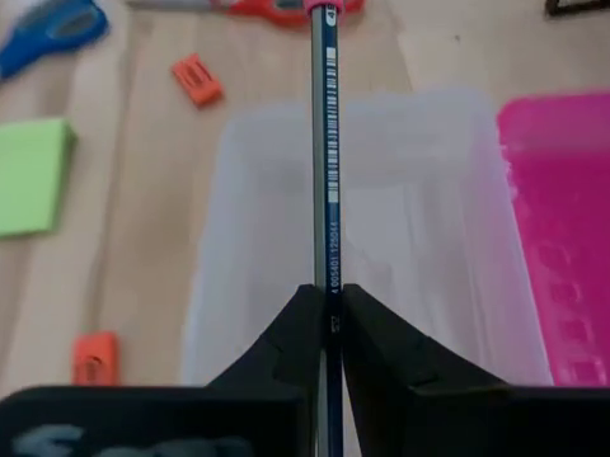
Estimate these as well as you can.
Would you say point (4,175) or point (159,61) is farther from the camera? Point (159,61)
Tell me the distance from the camera to point (201,159). Report lengths in cm. Round it. Say it as you would aloud. Twenty-five centimetres
Looking at this photo, would you say point (528,295) is nearer to the camera than point (230,196)? Yes
Could you figure out which of point (99,178) and point (48,333) is farther away? Point (99,178)
